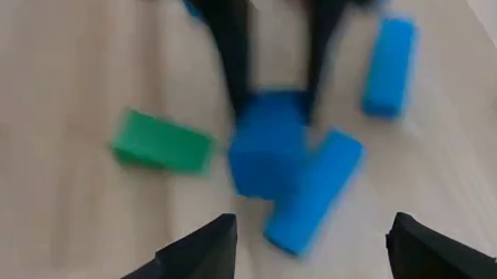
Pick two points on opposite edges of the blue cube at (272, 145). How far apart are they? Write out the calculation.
True span ≈ 3.4 cm
Edge pixels: (231, 145), (305, 145)
Span in pixels = 305 − 231 = 74 px
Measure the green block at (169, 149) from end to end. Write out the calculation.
True span ≈ 5.9 cm
Edge pixels: (117, 133), (207, 162)
Span in pixels = √((207 − 117)² + (162 − 133)²) = 95 px
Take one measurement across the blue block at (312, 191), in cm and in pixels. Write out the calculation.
True span ≈ 7.6 cm
Edge pixels: (280, 246), (346, 135)
Span in pixels = √((346 − 280)² + (246 − 135)²) = 129 px
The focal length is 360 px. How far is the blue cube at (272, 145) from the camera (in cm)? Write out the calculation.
Depth = focal length × true span ÷ span in pixels = 360 × 3.4 ÷ 74 = 16.5 cm
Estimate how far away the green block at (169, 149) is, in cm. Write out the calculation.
Depth = focal length × true span ÷ span in pixels = 360 × 5.9 ÷ 95 = 22.4 cm
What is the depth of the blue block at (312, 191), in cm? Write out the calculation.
Depth = focal length × true span ÷ span in pixels = 360 × 7.6 ÷ 129 = 21.2 cm
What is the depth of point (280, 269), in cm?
19.9
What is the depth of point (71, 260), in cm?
21.3
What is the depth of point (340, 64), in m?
0.256
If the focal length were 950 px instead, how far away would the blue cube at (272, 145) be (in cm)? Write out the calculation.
Depth = focal length × true span ÷ span in pixels = 950 × 3.4 ÷ 74 = 43.6 cm
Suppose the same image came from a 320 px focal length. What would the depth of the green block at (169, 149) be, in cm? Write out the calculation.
Depth = focal length × true span ÷ span in pixels = 320 × 5.9 ÷ 95 = 19.9 cm
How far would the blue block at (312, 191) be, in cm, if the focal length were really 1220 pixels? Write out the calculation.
Depth = focal length × true span ÷ span in pixels = 1220 × 7.6 ÷ 129 = 71.9 cm
